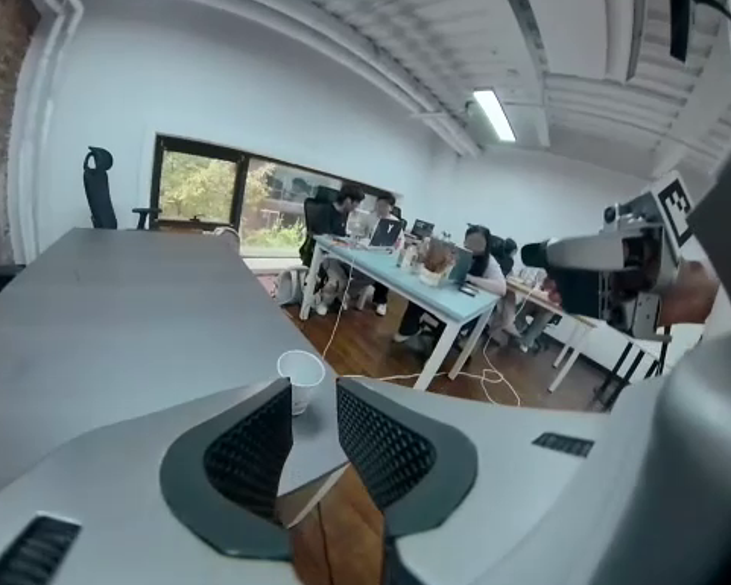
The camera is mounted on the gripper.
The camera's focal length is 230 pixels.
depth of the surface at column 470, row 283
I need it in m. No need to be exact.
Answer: 1.59 m
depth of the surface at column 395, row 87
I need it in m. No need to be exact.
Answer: 1.98 m
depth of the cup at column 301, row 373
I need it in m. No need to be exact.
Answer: 0.38 m
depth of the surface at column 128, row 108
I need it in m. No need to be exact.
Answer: 0.83 m
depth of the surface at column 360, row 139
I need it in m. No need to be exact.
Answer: 2.70 m
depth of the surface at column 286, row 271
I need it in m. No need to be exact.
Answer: 1.90 m
